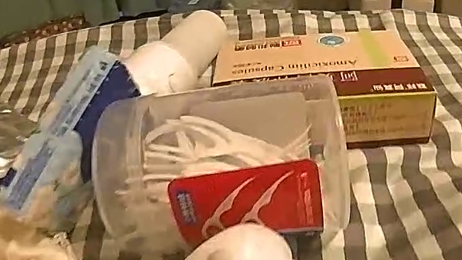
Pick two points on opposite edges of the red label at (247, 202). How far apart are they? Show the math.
Physical size ~ 4.9 cm
Edge pixels: (172, 211), (320, 194)
Size in pixels = sqrt((320 - 172)**2 + (211 - 194)**2) = 149 px
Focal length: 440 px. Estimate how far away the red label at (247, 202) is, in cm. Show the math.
Distance from the camera = focal length * physical size / size in pixels = 440 * 4.9 / 149 = 14.5 cm
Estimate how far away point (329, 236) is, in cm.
17.1
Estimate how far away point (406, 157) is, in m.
0.201
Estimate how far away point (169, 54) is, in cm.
21.9
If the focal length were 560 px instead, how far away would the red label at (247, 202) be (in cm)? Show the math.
Distance from the camera = focal length * physical size / size in pixels = 560 * 4.9 / 149 = 18.4 cm
